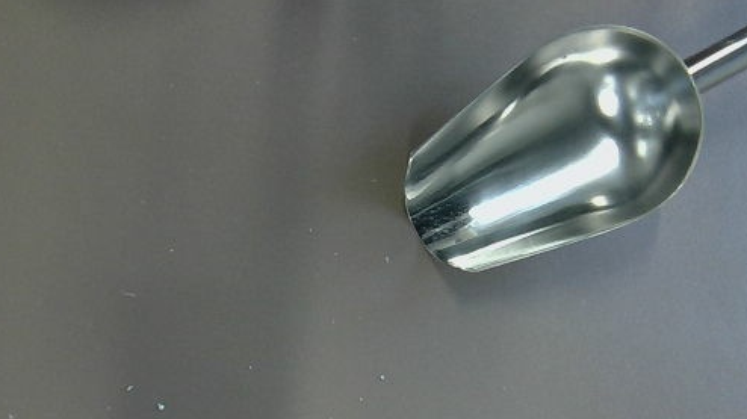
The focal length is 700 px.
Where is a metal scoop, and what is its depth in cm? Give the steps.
Pixel: (560, 150)
Edge pixels: (598, 28), (677, 186)
Size in the image = √((677 − 598)² + (186 − 28)²) = 177 px
Actual size ≈ 8.7 cm
Depth = focal length × actual size / size in the image = 700 × 8.7 / 177 = 34.4 cm
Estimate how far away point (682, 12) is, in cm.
38.2
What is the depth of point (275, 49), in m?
0.379
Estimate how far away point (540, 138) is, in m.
0.357
